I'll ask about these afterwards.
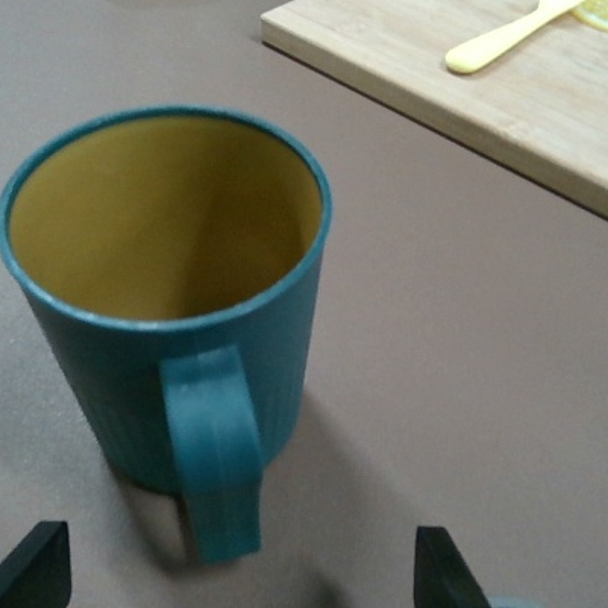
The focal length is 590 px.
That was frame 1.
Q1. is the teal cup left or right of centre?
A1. left

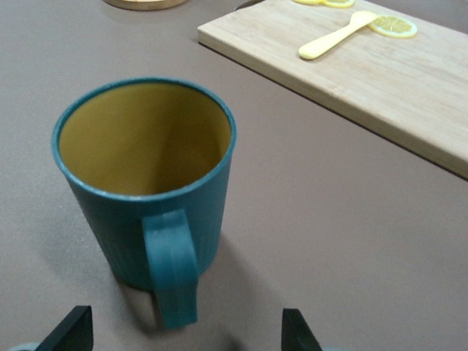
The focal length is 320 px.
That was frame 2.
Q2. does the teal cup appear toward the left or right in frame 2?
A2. left

